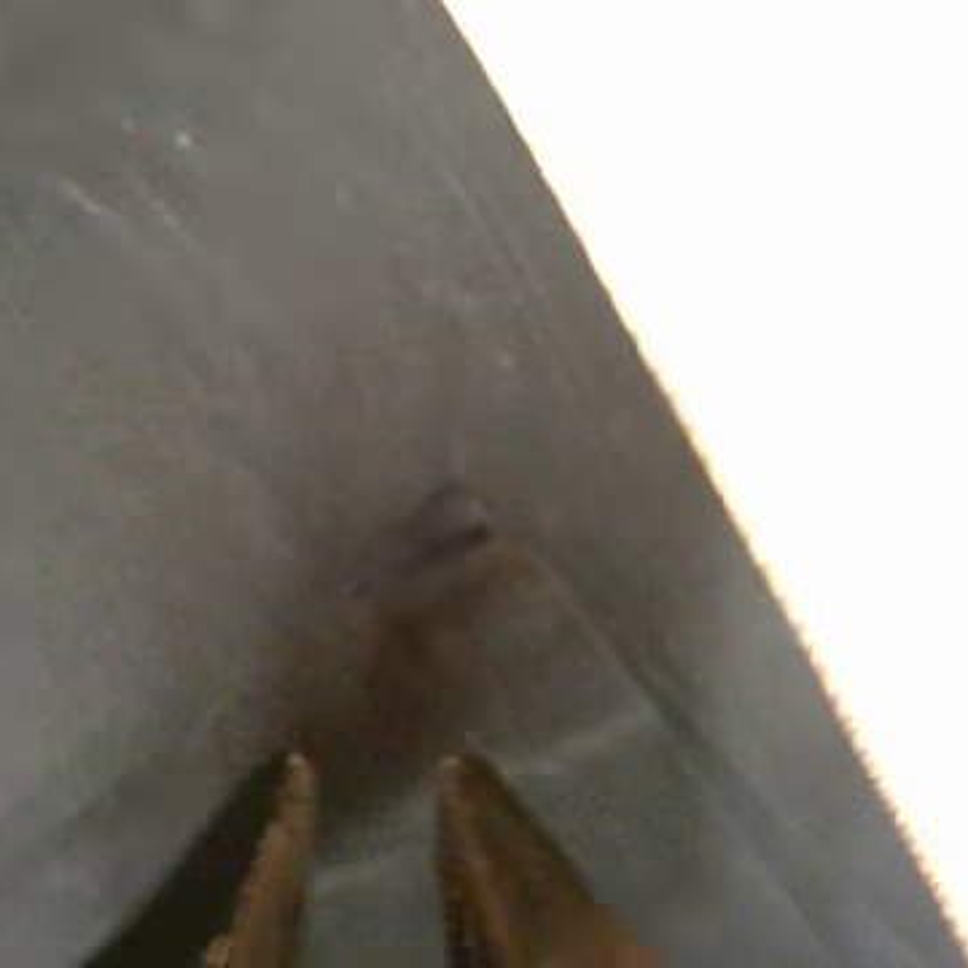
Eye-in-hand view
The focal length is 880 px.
<question>Say whether the shirt cloth seen at <4, 404> is less than 20 cm from the pincer tips. Reply YES or NO.</question>
<answer>YES</answer>
